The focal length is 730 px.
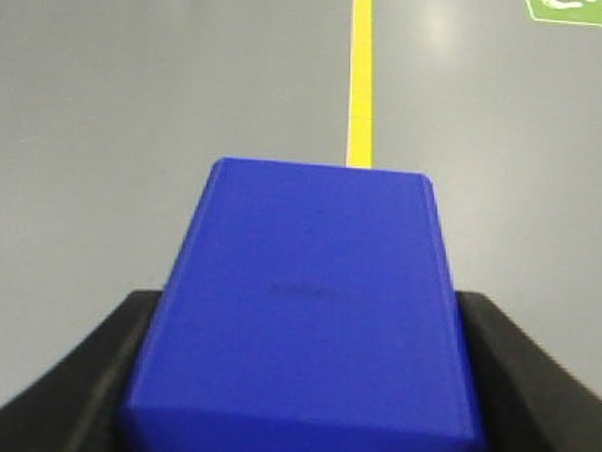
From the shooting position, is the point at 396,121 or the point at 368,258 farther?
the point at 396,121

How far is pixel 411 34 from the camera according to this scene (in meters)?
1.990

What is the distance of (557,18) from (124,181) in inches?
53.68

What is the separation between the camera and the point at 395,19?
2.032 meters

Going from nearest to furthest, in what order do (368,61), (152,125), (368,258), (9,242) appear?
1. (368,258)
2. (9,242)
3. (152,125)
4. (368,61)

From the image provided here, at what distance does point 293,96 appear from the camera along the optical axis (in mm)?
1765

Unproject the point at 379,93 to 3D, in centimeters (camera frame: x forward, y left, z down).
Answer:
(179.0, -19.4, -33.0)

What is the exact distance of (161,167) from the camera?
1.564 metres

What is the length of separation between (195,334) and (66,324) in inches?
49.19

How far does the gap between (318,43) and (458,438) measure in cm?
190.6

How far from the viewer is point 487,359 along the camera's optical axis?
10.1 centimetres

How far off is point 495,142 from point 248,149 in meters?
0.579

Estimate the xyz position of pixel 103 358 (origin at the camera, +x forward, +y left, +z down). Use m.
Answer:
(0.100, 0.026, 0.018)

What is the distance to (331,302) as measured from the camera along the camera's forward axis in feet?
0.373

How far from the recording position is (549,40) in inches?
79.40

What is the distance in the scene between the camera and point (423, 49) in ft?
6.373

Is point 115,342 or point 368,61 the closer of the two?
point 115,342

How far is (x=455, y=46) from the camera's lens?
1.965 metres

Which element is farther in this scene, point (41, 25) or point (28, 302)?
point (41, 25)

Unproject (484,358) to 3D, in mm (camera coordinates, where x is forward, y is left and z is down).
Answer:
(103, -25, 18)

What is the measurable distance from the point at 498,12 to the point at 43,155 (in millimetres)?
1342

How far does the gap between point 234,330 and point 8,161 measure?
62.04 inches

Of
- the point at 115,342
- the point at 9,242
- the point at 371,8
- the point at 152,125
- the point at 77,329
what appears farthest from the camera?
the point at 371,8
